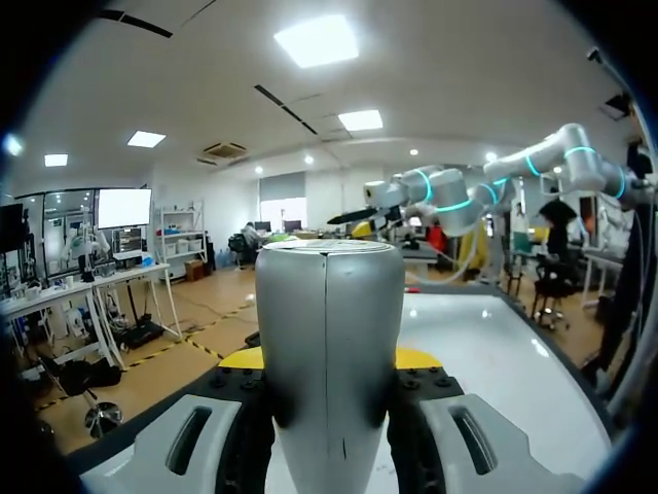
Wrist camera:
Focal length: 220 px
farther from camera (point column 187, row 278 vs point column 345, row 262):
Point column 187, row 278.
point column 236, row 249 depth:
16.1 ft.
point column 414, row 246 camera depth:
6.3 ft.
point column 252, row 246 depth estimate:
16.6 ft.
closer: point column 270, row 305 or point column 251, row 90:
Point column 270, row 305.
